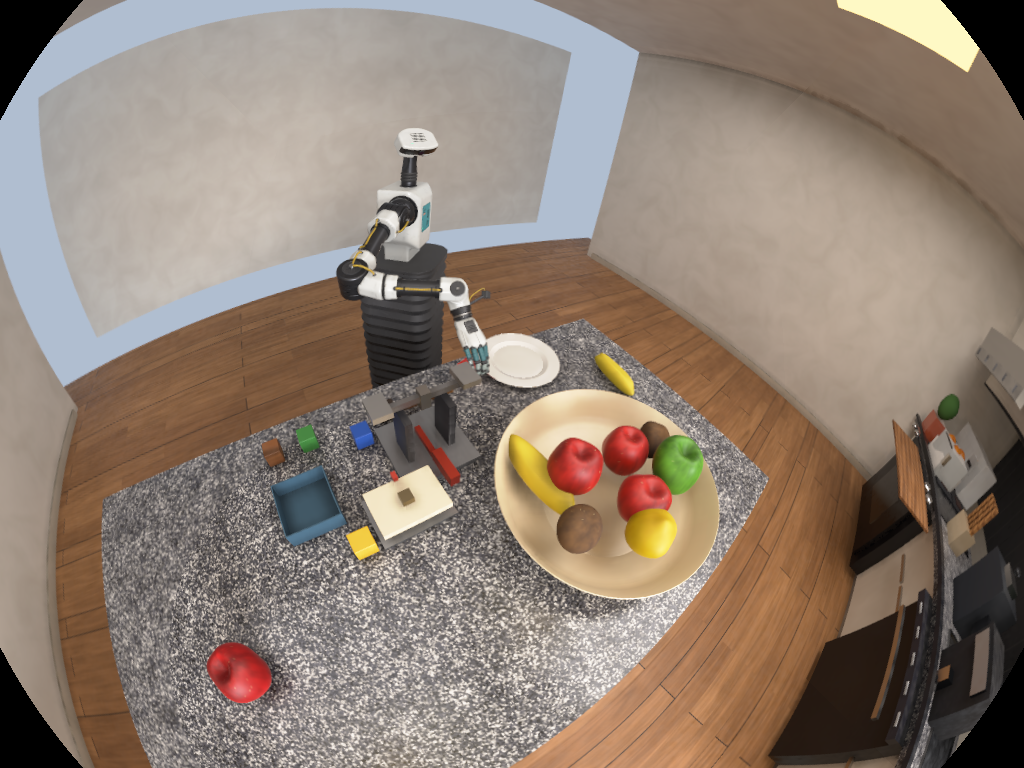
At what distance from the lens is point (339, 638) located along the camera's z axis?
0.524 meters

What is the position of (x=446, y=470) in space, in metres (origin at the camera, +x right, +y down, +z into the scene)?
(-0.156, 0.206, 0.799)

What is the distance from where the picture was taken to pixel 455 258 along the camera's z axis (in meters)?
3.991

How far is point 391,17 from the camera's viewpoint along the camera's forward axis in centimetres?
211.8

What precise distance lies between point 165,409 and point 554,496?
115.69 inches

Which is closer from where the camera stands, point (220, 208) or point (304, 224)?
point (220, 208)

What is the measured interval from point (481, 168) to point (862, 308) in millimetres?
5028

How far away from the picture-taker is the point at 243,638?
446 mm

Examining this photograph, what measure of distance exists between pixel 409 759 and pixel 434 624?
0.321 meters

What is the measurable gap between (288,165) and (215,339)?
207.4 cm

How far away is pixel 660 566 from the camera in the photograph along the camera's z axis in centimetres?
71.2

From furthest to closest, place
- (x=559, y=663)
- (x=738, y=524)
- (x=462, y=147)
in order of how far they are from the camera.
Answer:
(x=462, y=147)
(x=738, y=524)
(x=559, y=663)

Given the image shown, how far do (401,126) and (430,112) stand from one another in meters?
0.420

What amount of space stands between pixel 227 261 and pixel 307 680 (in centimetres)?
436.6

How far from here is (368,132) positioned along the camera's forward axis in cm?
307.1

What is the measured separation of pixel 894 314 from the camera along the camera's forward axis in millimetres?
1777

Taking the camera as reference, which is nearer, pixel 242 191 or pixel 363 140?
pixel 242 191

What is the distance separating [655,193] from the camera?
3553mm

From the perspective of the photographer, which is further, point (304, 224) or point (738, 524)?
point (304, 224)

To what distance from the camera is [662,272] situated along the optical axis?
3.926 m

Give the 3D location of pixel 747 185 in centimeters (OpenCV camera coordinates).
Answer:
(246.7, -208.0, 262.8)

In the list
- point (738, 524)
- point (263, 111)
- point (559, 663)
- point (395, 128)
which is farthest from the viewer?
point (395, 128)

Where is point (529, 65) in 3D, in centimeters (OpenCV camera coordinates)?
(24.7, -449.2, 343.3)
